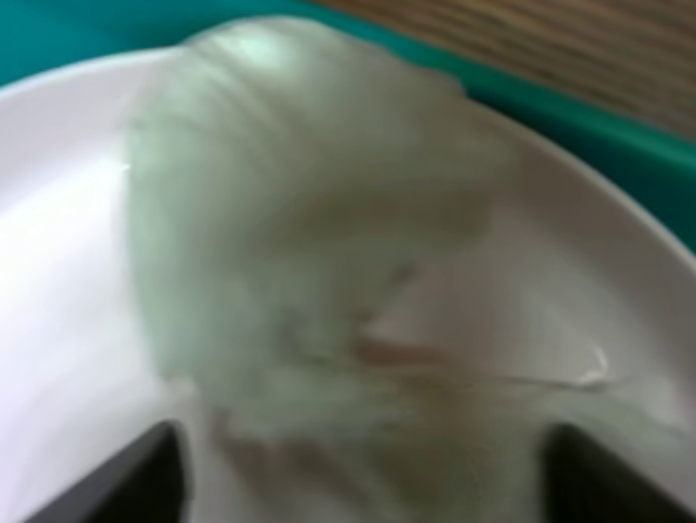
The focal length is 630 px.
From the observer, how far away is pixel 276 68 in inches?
3.55

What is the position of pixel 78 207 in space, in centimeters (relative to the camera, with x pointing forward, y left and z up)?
(10.2, 4.4, 0.9)

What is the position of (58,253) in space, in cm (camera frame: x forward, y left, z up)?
(10.3, 4.7, 0.1)

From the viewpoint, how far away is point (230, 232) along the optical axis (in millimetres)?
93

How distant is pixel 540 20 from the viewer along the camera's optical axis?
0.106m

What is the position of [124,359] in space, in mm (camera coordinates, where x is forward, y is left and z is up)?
(103, 36, -16)

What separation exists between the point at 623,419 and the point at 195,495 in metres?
0.066

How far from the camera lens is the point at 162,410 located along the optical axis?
10.2 centimetres

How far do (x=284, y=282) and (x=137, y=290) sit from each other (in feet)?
0.082

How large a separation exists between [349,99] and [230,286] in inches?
1.29

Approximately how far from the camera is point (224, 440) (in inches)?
3.93

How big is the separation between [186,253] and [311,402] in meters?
0.029

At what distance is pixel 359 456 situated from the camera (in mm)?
96

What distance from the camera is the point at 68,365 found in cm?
10.7

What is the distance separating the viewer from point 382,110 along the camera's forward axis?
0.290ft

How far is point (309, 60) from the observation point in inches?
3.52

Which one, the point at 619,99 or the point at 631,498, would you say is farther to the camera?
the point at 619,99

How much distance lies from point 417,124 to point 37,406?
80mm

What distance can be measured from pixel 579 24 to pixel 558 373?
60mm

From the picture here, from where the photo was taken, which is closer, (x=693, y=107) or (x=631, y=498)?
(x=631, y=498)
